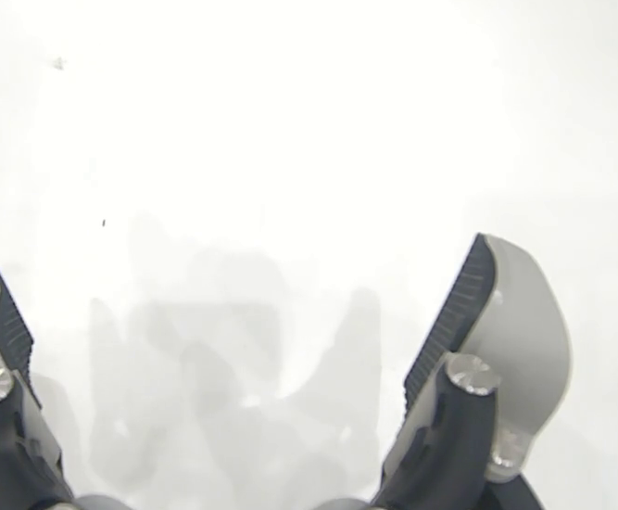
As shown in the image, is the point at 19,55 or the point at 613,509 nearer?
the point at 613,509

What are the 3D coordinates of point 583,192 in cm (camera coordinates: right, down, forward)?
(13.2, -3.0, 24.2)

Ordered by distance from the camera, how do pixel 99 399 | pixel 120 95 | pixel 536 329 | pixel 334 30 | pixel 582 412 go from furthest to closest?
pixel 334 30 > pixel 120 95 > pixel 582 412 > pixel 99 399 > pixel 536 329

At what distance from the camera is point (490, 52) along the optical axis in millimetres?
266

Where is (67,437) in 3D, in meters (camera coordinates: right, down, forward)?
(-0.101, 0.080, 0.176)

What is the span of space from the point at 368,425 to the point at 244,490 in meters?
0.06

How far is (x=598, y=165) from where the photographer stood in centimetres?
24.8

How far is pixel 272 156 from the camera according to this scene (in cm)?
23.1

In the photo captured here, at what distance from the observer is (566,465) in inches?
7.88

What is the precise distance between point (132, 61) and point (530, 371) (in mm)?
245

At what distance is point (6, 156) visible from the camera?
213 millimetres

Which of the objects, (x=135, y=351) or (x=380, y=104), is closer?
(x=135, y=351)

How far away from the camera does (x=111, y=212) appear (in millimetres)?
211

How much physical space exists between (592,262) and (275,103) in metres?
0.17

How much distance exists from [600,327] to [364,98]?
152 mm

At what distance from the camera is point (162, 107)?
9.19 inches

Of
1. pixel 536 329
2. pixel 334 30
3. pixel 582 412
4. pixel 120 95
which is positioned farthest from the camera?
pixel 334 30

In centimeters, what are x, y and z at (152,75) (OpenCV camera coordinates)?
(-8.4, -10.2, 23.9)

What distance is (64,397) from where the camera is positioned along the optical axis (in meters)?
0.18

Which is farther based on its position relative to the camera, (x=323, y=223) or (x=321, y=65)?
(x=321, y=65)

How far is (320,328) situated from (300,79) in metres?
0.14

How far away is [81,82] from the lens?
0.23m

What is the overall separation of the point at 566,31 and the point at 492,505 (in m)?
0.28
